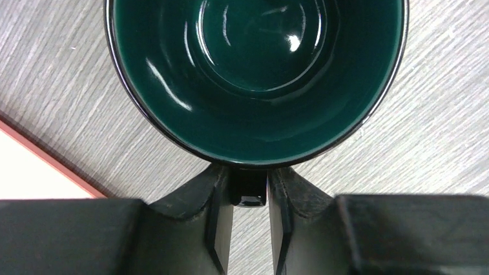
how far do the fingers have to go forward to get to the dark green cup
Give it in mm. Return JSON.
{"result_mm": 53}

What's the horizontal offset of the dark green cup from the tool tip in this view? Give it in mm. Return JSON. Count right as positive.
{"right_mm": 3}

